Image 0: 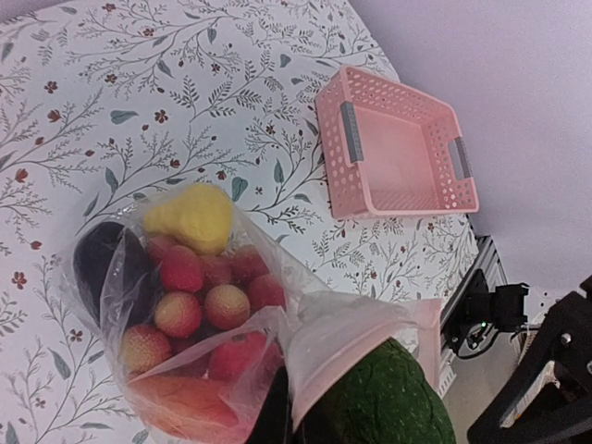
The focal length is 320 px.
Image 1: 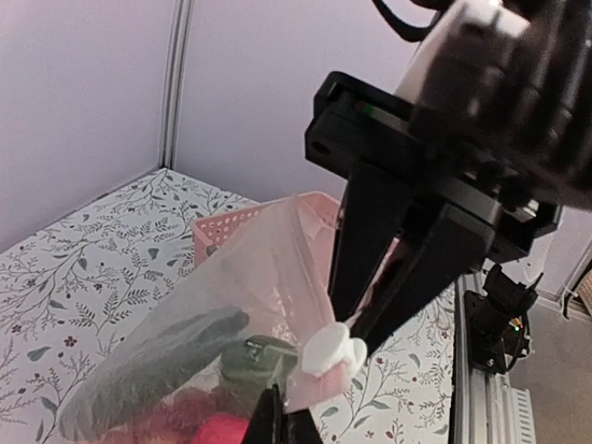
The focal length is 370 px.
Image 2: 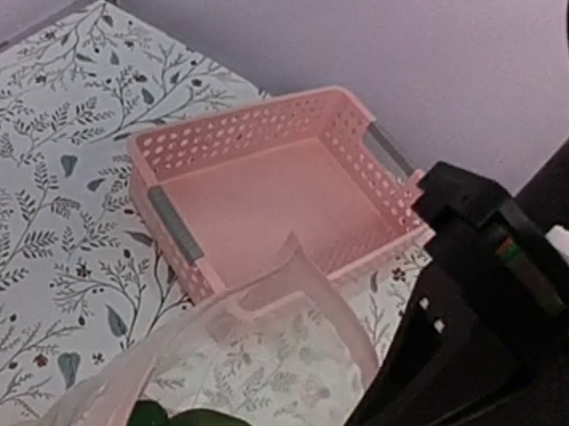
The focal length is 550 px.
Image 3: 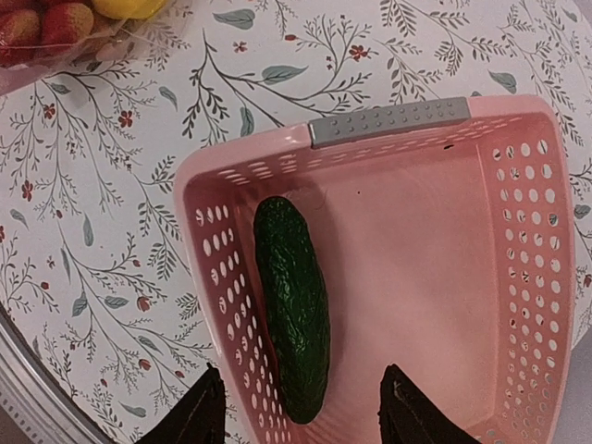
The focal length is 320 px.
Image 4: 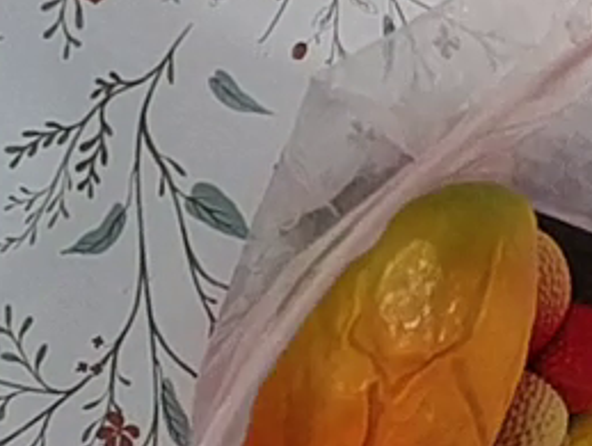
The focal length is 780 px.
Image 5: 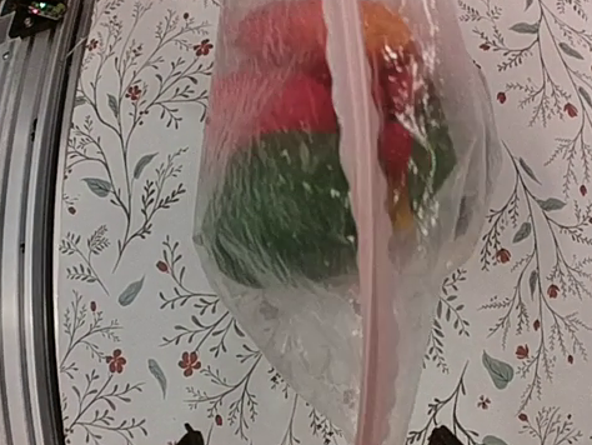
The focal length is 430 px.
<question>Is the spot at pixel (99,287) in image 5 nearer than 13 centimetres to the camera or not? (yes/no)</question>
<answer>no</answer>
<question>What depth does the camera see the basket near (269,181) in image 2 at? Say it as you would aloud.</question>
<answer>sixty-two centimetres</answer>
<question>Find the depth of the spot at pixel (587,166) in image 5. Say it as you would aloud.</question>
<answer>thirty-two centimetres</answer>
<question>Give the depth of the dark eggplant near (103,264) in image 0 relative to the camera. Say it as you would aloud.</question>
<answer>twenty-four centimetres</answer>
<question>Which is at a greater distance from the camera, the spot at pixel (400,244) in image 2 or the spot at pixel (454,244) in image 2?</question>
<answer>the spot at pixel (400,244) in image 2</answer>
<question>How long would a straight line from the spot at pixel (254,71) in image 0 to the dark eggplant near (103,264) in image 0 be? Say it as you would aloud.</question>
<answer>thirty-two centimetres</answer>
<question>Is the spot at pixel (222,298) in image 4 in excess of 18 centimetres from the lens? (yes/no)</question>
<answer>yes</answer>
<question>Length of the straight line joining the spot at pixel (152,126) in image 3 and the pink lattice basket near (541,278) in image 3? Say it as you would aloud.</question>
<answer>twenty-nine centimetres</answer>
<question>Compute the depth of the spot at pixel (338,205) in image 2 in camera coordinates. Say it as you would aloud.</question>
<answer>sixty-four centimetres</answer>
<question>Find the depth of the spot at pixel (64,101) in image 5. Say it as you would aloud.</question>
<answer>thirty-seven centimetres</answer>
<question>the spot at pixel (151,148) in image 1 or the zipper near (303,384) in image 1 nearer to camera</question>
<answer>the zipper near (303,384) in image 1</answer>
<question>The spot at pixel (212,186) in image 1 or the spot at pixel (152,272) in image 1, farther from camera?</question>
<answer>the spot at pixel (212,186) in image 1</answer>
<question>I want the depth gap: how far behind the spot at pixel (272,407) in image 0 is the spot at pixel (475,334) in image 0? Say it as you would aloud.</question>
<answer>fifty centimetres</answer>
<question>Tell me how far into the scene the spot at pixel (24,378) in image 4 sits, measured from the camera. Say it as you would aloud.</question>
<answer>twenty-five centimetres</answer>
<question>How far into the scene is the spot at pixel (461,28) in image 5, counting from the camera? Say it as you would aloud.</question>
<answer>thirty-six centimetres</answer>
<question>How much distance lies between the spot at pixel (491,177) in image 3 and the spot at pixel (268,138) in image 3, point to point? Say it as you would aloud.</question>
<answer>seventeen centimetres</answer>
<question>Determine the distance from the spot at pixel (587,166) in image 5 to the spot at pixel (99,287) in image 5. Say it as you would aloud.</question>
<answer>forty-four centimetres</answer>
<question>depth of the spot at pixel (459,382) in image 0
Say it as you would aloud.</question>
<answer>fifty-two centimetres</answer>
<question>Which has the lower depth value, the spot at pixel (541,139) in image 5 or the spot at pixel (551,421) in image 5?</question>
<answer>the spot at pixel (551,421) in image 5</answer>
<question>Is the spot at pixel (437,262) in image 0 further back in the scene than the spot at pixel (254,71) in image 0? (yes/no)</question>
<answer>yes</answer>
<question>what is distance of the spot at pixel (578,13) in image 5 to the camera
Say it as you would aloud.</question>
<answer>thirty-six centimetres</answer>
